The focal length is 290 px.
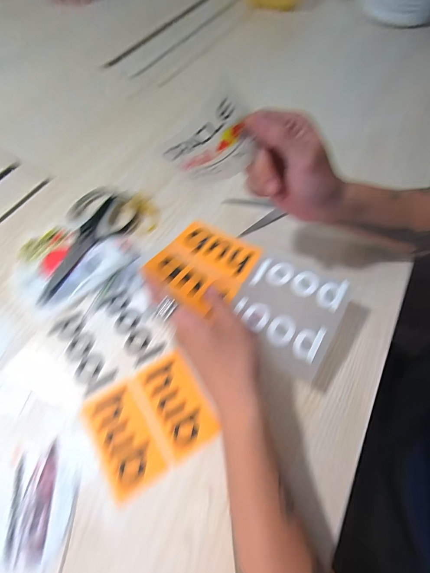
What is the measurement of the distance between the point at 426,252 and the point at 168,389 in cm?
35.6

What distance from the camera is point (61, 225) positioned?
397 mm

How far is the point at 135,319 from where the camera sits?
0.341 metres

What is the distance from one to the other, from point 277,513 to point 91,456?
17.6 cm

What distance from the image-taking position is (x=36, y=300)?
13.67 inches

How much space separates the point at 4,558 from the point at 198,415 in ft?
0.629

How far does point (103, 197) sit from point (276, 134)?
0.277 metres

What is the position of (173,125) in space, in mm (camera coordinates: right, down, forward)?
(-102, -392, 693)

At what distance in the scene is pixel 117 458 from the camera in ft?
0.893

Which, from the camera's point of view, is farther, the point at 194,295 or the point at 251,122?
the point at 194,295

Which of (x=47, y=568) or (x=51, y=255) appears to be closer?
(x=47, y=568)

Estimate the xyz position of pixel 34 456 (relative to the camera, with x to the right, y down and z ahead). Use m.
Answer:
(-0.173, 0.163, 0.273)

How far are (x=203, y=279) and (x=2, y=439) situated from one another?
25.5 centimetres

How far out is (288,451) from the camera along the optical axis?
278 millimetres

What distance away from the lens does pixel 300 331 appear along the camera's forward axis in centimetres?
28.7

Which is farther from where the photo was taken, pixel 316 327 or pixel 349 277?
pixel 349 277

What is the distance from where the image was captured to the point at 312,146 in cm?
25.4

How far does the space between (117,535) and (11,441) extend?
136 millimetres

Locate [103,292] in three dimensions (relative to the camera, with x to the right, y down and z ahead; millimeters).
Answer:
(-139, 8, 355)

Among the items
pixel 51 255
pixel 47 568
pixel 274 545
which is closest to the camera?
pixel 274 545

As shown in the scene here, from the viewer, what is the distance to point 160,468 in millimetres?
269

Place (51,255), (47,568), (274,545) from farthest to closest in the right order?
(51,255), (47,568), (274,545)

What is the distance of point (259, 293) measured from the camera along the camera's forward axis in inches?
12.03
